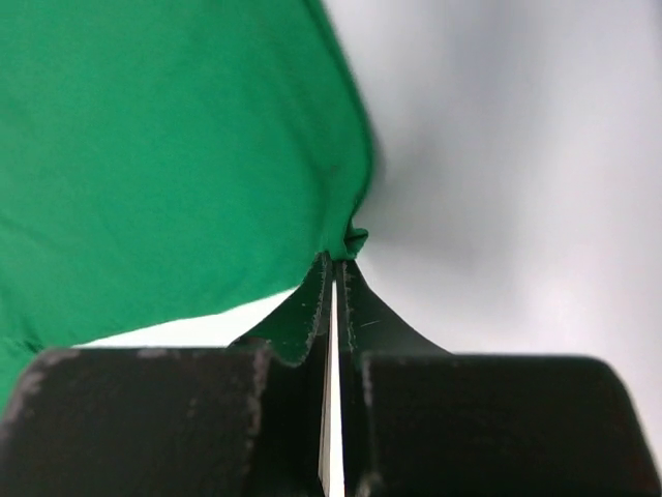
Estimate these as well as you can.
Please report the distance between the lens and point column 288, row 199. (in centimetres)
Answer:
17 centimetres
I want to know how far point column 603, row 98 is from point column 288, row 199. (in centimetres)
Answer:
11 centimetres
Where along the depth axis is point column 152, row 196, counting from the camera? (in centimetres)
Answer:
21 centimetres
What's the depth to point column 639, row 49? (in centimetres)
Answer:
10 centimetres
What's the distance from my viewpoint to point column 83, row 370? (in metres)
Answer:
0.03 metres
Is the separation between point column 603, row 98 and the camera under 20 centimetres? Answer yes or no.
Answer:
yes
